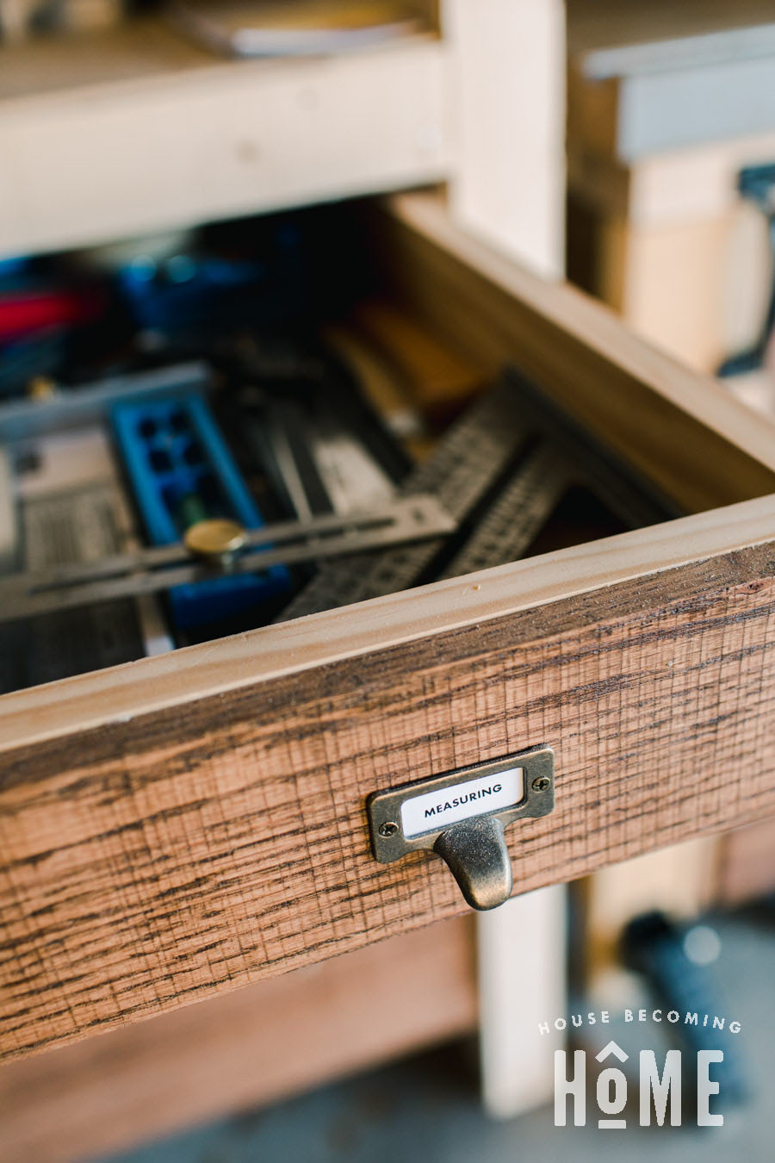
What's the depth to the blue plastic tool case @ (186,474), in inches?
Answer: approximately 31.5 in
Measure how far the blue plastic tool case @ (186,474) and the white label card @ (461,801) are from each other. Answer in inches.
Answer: approximately 10.6 in
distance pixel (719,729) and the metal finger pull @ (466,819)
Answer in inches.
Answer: approximately 4.2 in
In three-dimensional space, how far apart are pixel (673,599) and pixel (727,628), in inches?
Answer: approximately 1.1 in
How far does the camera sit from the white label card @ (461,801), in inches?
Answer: approximately 23.7 in
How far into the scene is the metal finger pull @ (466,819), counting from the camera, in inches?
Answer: approximately 23.8 in
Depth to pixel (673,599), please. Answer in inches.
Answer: approximately 23.2 in
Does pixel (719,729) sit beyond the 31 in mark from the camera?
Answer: no
